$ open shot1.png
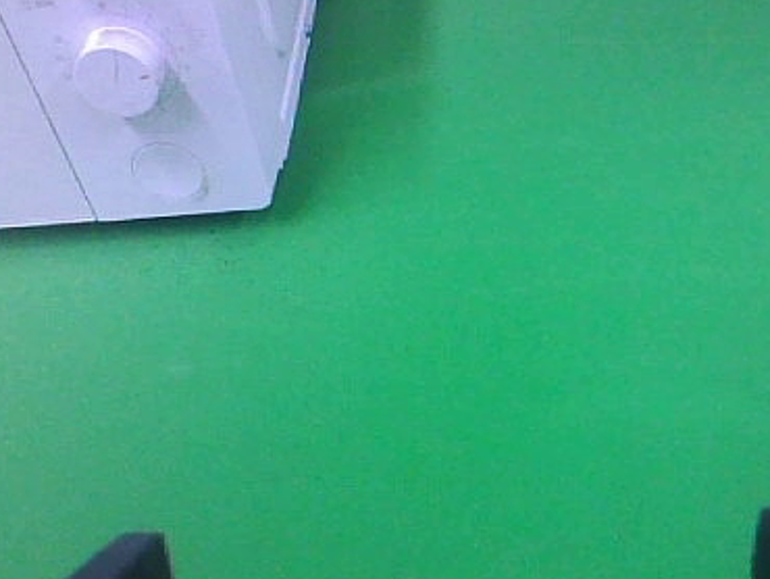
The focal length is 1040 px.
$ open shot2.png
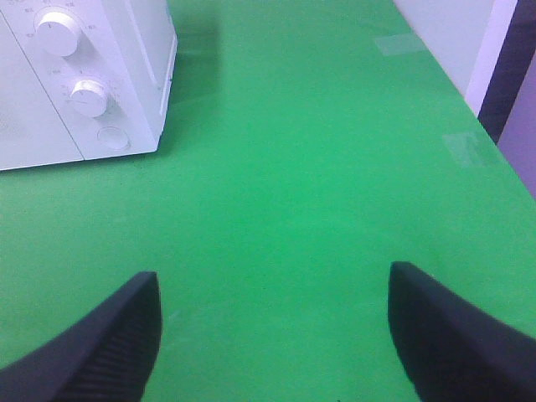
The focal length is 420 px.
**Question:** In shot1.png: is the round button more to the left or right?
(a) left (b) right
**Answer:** (a) left

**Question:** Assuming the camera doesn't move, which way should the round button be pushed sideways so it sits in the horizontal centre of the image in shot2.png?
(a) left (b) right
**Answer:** (b) right

